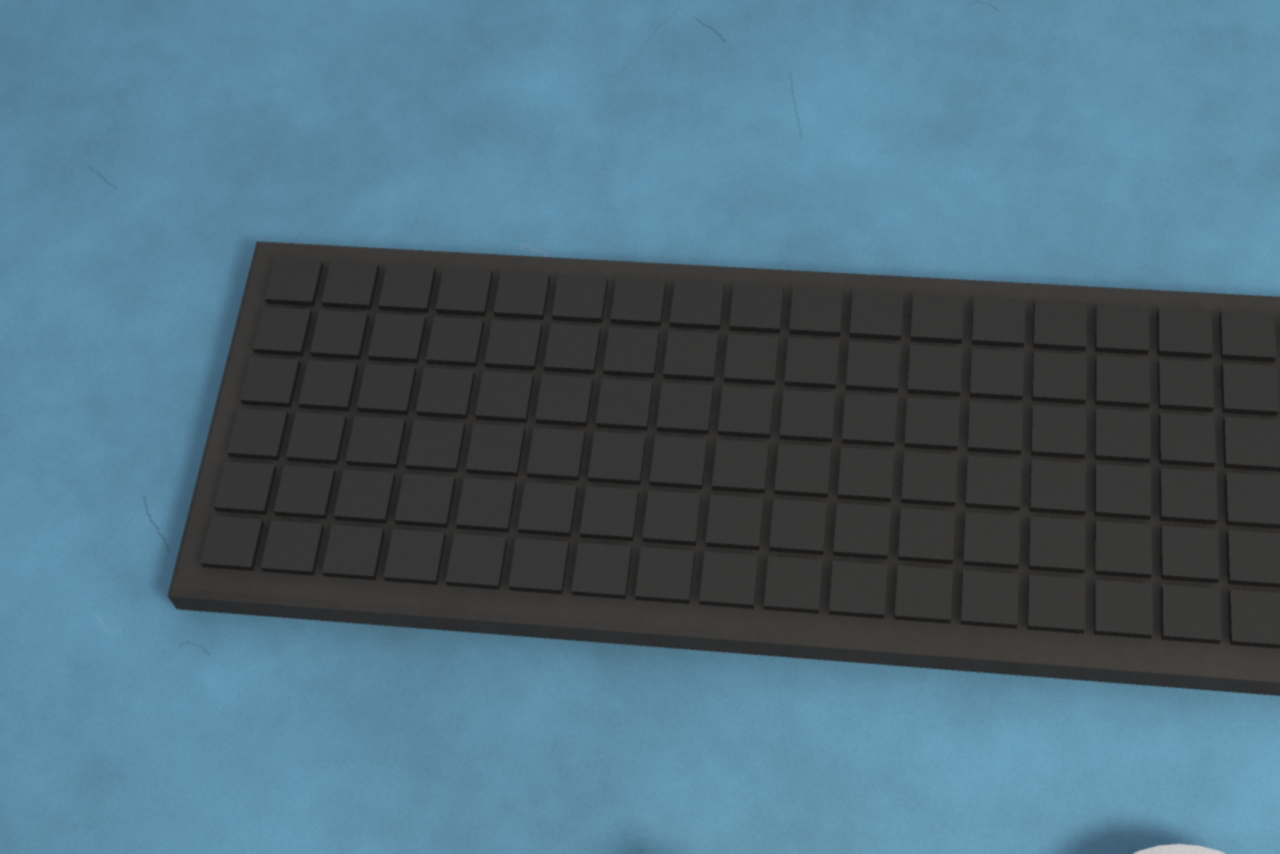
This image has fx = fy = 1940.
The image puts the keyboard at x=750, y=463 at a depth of 23.2 inches.
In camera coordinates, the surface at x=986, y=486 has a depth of 22.8 inches.
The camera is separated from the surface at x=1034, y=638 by 22.0 inches.
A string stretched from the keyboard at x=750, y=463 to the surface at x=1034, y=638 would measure 3.9 inches.
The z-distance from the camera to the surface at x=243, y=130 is 27.1 inches.
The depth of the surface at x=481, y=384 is 24.0 inches.
